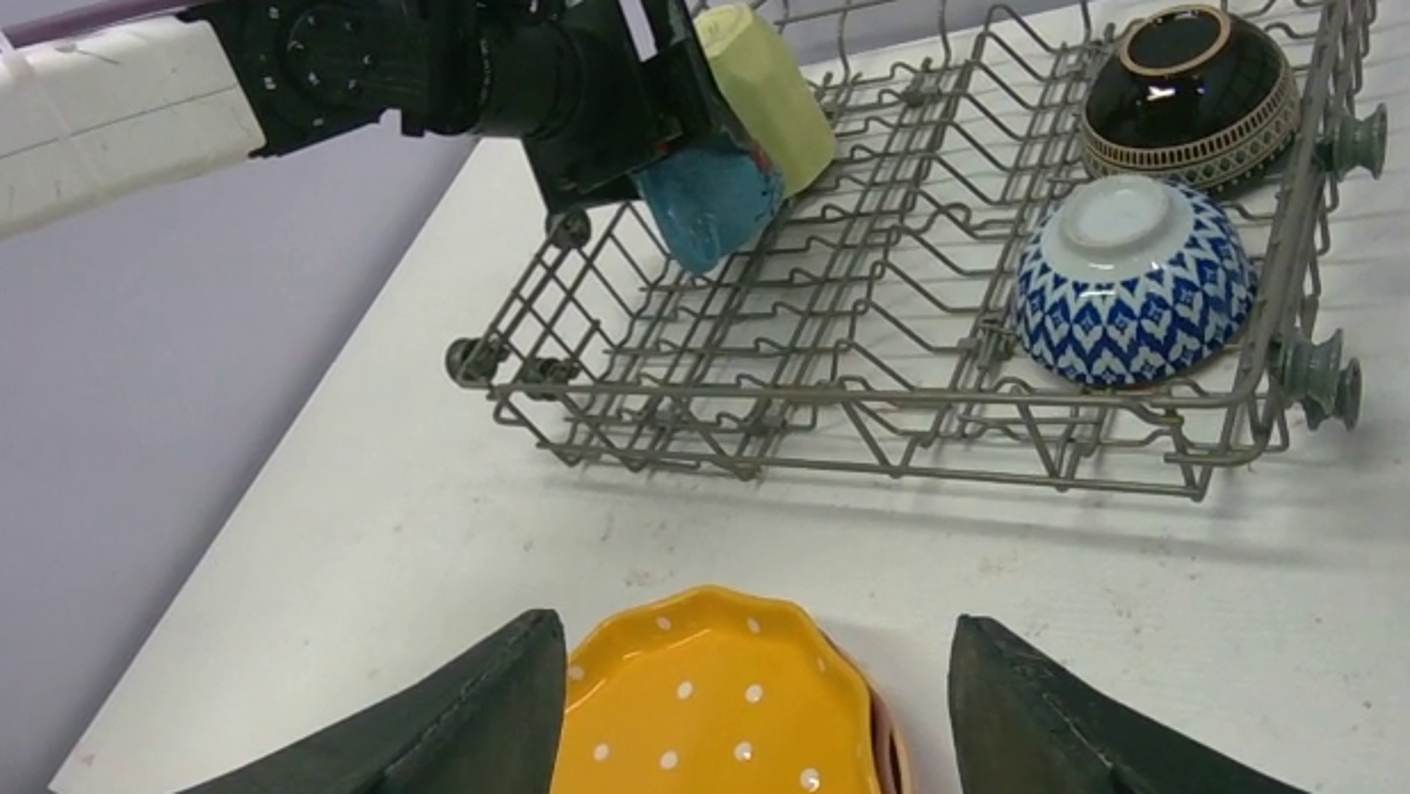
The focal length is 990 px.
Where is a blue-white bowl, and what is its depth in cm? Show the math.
Location: (1132, 302)
Edges: (1079, 190), (1171, 374)
Size in pixels = √((1171 - 1079)² + (374 - 190)²) = 206 px
True size ≈ 9.9 cm
Depth = focal length × true size / size in pixels = 990 × 9.9 / 206 = 47.6 cm
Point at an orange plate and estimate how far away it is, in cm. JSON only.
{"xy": [717, 783], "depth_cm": 40.3}
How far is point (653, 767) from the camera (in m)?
0.421
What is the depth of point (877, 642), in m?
0.464
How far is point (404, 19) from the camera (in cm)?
39.7
